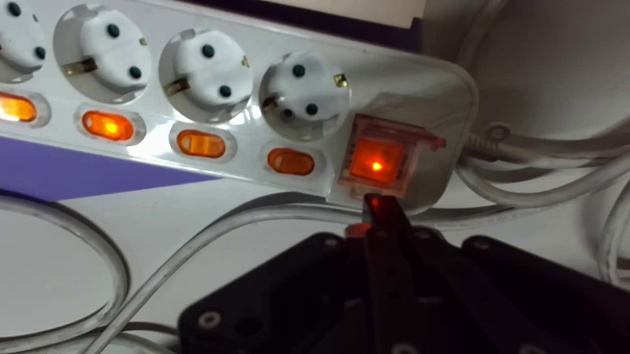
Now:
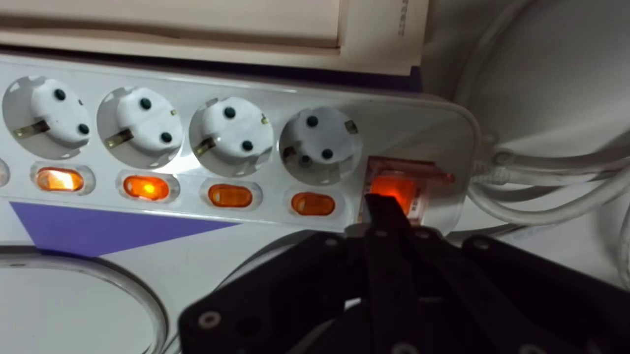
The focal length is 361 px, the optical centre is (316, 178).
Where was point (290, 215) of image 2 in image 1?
[265, 171]
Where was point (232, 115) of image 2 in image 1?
[211, 54]
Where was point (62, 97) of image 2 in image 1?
[16, 13]
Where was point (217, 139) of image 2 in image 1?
[192, 81]
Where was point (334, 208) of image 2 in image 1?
[314, 169]
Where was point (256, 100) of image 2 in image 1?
[238, 37]
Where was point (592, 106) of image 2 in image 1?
[596, 88]
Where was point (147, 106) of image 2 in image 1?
[115, 34]
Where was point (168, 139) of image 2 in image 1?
[137, 75]
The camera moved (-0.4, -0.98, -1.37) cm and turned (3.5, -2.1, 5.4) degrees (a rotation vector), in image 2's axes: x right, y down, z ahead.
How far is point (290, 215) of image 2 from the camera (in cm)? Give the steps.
Same point in image 1: (265, 171)
Lens distortion: small
Without the rotation = (265, 171) rotated by (-3.5, 2.1, -5.4) degrees = (279, 197)
Disparity in y = 197 − 215 = -18 px
Pixels from centre = 197 − 178 = 19 px
Depth = (focal length × move down − pixels from centre × move ahead) ÷ disparity = (361 × (-0.98) − 19 × (-1.37)) ÷ (-18) = (-353.78 − (-26.03)) ÷ (-18) = -327.75 ÷ (-18) = 18.2 cm
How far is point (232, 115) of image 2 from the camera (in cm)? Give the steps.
Same point in image 1: (211, 54)
Lens distortion: small
Without the rotation = (211, 54) rotated by (-3.5, 2.1, -5.4) degrees = (217, 89)
Disparity in y = 89 − 115 = -26 px
Pixels from centre = 89 − 178 = -89 px
Depth = (focal length × move down − pixels from centre × move ahead) ÷ disparity = (361 × (-0.98) − (-89) × (-1.37)) ÷ (-26) = (-353.78 − 121.93) ÷ (-26) = -475.71 ÷ (-26) = 18.3 cm
